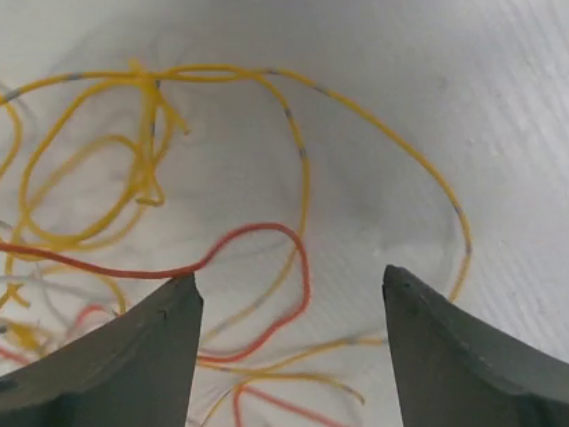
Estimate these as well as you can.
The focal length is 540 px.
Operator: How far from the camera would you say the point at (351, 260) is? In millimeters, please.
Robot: Around 169 millimeters.
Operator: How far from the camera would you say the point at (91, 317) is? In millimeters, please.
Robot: Around 201 millimeters.
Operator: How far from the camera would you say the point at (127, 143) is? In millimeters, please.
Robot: Around 164 millimeters.
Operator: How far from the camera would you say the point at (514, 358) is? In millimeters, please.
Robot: Around 83 millimeters.
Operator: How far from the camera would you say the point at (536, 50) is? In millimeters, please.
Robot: Around 131 millimeters.
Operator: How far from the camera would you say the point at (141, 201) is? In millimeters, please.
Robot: Around 172 millimeters.
